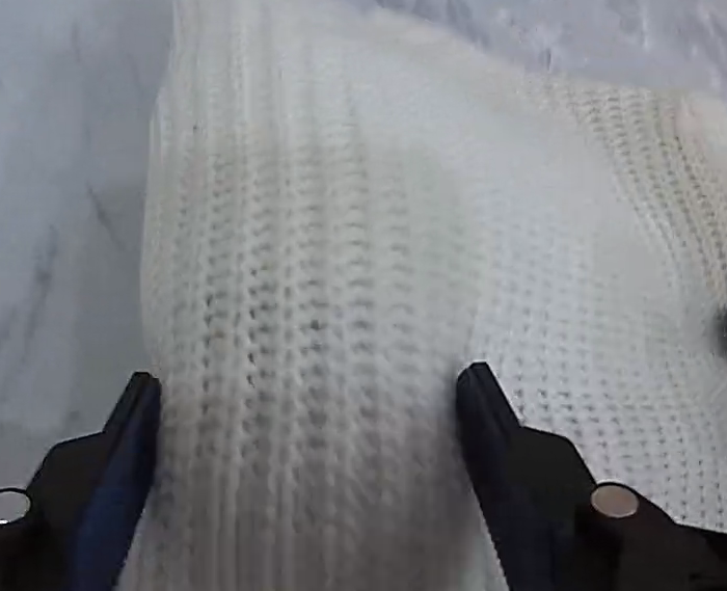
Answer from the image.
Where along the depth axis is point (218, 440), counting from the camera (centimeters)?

10.7 cm.

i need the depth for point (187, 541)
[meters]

0.104 m.

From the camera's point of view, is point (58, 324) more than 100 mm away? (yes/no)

yes

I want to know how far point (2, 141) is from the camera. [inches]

The camera is 6.2 in from point (2, 141).

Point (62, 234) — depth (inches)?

Close to 6.3 in.

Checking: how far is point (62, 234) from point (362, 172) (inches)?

Around 3.4 in.

